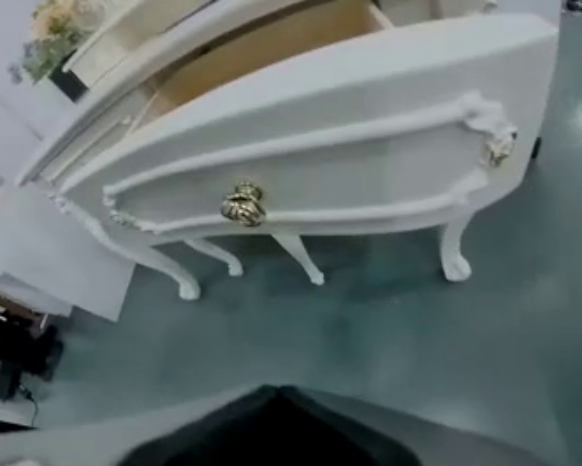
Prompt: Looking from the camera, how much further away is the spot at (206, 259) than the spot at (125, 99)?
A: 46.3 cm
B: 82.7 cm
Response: B

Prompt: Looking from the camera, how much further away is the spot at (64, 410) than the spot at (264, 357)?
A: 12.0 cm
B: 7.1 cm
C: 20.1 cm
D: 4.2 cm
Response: C

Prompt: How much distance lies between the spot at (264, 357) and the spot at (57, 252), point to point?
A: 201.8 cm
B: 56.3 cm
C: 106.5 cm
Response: C

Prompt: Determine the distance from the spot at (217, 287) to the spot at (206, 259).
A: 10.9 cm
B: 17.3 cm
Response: B

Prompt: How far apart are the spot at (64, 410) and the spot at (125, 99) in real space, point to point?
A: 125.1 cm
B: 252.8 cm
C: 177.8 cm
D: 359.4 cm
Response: C

